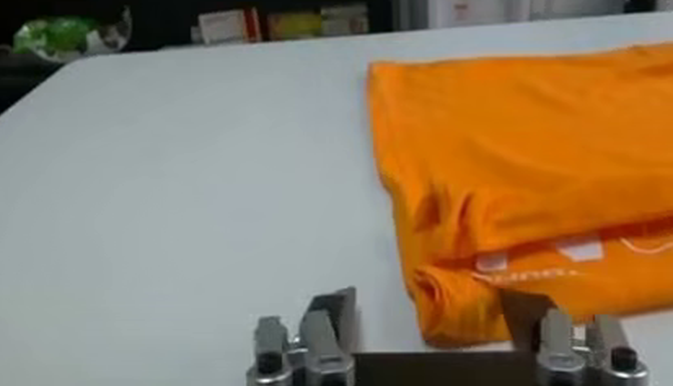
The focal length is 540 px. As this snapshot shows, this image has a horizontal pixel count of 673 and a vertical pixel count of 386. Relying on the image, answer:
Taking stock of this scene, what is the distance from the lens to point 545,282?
23.1 centimetres

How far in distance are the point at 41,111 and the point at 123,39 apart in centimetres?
135.8

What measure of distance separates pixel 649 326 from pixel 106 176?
0.330 m

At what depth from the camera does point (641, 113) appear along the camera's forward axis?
360 millimetres

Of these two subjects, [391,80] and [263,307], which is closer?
[263,307]

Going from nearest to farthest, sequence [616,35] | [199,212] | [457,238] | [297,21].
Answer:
1. [457,238]
2. [199,212]
3. [616,35]
4. [297,21]

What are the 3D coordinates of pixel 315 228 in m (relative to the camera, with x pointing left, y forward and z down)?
(0.011, 0.295, 0.019)

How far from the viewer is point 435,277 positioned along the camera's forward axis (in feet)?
0.753

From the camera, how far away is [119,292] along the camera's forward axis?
0.271 meters

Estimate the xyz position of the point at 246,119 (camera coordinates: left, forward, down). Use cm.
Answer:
(6.8, 42.5, -5.7)

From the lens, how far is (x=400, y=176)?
31.2cm

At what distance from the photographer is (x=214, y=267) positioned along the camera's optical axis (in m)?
0.278

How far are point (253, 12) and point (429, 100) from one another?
1423 mm

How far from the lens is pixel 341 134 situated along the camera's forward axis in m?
0.385

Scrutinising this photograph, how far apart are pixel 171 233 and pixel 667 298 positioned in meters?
0.251

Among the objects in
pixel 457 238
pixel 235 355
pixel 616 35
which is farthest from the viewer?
pixel 616 35

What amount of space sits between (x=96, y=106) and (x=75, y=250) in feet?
0.696

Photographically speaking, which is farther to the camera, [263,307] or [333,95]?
[333,95]

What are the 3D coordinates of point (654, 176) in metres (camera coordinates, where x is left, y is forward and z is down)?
(-0.171, 0.268, -0.009)

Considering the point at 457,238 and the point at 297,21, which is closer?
the point at 457,238

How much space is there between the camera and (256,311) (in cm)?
24.8

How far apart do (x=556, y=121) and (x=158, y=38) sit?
1.666 meters

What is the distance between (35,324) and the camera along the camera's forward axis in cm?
25.9
